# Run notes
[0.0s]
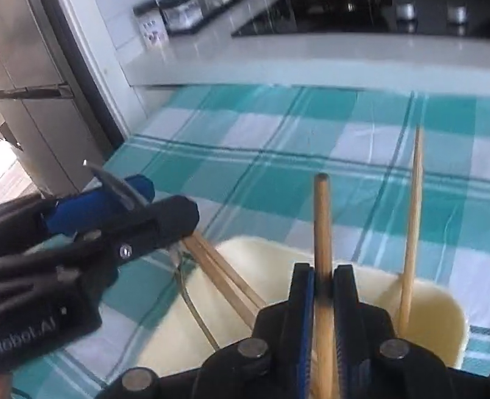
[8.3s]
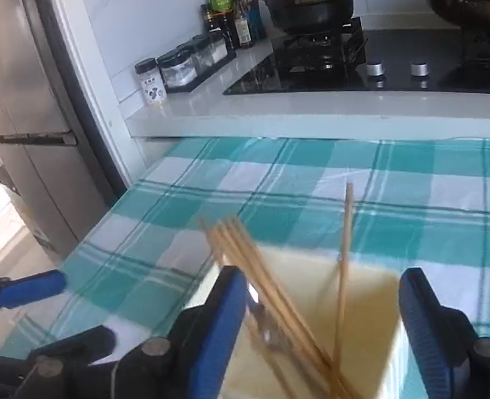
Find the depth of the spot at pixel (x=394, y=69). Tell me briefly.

Maybe 691 millimeters.

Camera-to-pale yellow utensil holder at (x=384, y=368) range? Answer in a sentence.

It's roughly 202 millimeters from the lens.

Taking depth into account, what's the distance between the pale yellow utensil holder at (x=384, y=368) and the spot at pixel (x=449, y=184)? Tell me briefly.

Straight line: 363 millimeters.

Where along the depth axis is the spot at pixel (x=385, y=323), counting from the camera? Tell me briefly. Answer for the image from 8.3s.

Close to 263 millimeters.

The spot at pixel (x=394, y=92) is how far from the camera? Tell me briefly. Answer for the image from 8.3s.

Somewhere near 621 millimeters.

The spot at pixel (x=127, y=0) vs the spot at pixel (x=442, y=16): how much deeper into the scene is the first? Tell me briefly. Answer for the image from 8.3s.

Something like 195 millimeters.

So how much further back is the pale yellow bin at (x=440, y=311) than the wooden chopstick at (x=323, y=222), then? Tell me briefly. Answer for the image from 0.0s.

by 33 millimeters

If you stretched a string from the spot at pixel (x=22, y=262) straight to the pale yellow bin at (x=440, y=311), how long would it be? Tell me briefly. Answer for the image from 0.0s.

approx 190 millimeters

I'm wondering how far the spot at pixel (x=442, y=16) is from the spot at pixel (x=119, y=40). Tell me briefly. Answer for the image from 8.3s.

approx 744 millimeters

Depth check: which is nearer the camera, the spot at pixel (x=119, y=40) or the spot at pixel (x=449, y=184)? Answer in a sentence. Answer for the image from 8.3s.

That's the spot at pixel (x=449, y=184).

